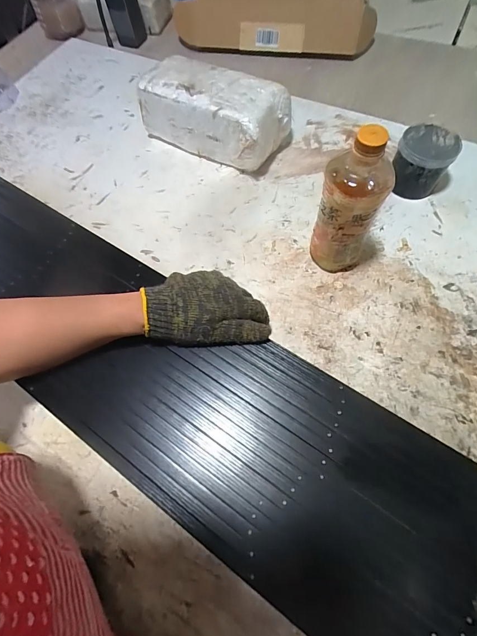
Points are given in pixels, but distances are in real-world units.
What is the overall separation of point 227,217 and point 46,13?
86.7 centimetres

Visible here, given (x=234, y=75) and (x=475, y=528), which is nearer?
(x=475, y=528)

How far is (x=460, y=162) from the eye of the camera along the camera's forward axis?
21.96 inches

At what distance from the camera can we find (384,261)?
48.2 cm

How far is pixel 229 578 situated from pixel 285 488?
0.355 ft

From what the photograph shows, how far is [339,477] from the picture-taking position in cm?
31.5

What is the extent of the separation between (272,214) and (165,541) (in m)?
0.461

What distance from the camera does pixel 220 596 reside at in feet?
1.063

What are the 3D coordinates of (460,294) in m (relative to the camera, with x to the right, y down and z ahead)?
(0.310, -0.034, 0.454)

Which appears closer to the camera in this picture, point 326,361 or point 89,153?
point 326,361

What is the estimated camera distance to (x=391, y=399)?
400 millimetres

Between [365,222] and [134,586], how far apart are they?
0.452m

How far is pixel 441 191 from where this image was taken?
530mm

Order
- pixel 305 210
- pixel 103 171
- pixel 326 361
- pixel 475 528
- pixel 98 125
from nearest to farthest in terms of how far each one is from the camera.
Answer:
pixel 475 528, pixel 326 361, pixel 305 210, pixel 103 171, pixel 98 125

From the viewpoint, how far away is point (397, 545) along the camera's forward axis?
0.288 m

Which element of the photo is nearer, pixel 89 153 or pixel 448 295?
pixel 448 295

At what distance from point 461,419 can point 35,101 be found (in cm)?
101.3

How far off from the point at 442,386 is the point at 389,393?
0.065 metres

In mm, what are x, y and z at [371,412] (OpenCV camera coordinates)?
(136, 96, 335)

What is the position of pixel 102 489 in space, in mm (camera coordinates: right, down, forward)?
(-151, 189, 368)

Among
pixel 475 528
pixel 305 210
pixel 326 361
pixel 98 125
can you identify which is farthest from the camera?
pixel 98 125

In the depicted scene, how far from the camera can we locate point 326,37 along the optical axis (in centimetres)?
76.1

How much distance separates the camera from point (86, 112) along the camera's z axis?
69.8 cm
